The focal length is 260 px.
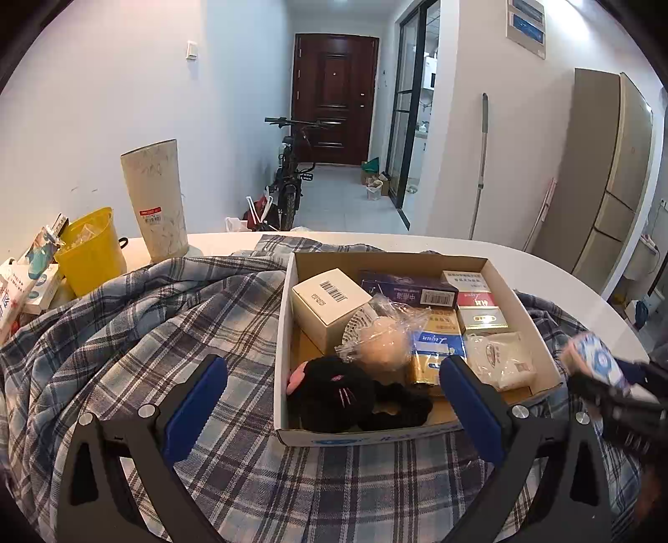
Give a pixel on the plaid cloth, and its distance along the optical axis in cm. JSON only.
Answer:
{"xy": [167, 317], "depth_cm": 21.2}

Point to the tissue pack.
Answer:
(594, 359)

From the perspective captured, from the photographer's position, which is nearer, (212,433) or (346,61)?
(212,433)

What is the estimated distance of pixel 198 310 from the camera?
221 millimetres

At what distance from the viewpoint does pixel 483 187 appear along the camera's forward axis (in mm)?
1246

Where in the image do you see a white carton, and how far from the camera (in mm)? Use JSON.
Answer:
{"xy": [330, 300], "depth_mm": 203}

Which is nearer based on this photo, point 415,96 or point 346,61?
point 415,96

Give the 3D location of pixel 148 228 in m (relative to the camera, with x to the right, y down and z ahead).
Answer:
(-0.245, -0.071, 0.271)

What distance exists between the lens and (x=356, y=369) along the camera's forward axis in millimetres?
155

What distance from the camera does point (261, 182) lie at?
227.1 cm

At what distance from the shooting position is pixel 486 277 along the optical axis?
27.8 cm

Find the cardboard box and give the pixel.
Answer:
(288, 333)

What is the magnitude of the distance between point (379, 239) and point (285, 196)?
147.7cm

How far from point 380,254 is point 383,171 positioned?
297.6cm

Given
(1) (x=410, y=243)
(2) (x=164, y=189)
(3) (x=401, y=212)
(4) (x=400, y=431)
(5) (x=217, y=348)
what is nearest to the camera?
(4) (x=400, y=431)

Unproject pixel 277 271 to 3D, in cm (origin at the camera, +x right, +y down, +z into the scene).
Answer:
(-6.1, -1.2, 27.8)

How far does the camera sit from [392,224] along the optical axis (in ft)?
7.13

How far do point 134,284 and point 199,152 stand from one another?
1.16 meters

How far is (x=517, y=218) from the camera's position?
4.430ft

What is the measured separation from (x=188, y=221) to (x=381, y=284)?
1122mm

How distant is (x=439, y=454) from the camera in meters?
0.15
